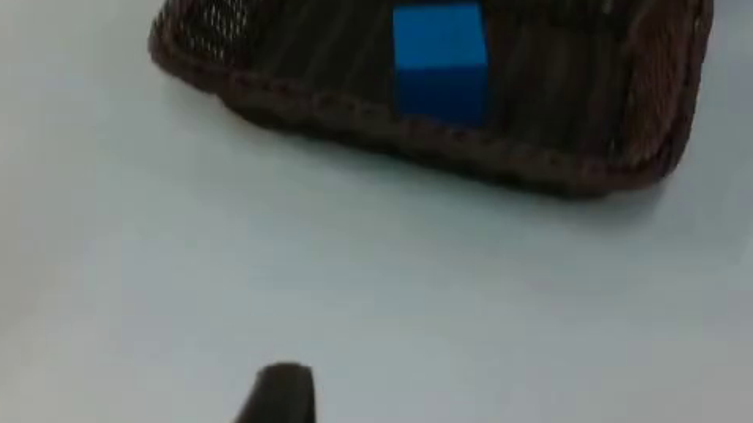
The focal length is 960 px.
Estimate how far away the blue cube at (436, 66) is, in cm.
51.7
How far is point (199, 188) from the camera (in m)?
0.547
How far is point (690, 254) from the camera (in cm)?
50.0
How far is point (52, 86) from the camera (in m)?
0.611
